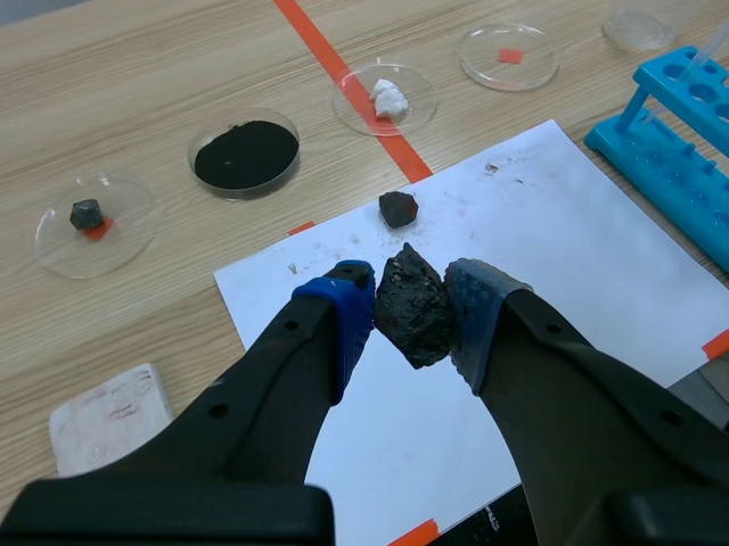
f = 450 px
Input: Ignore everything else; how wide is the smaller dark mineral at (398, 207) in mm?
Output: Around 26 millimetres
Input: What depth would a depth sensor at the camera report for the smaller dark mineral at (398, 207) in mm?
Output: Around 316 millimetres
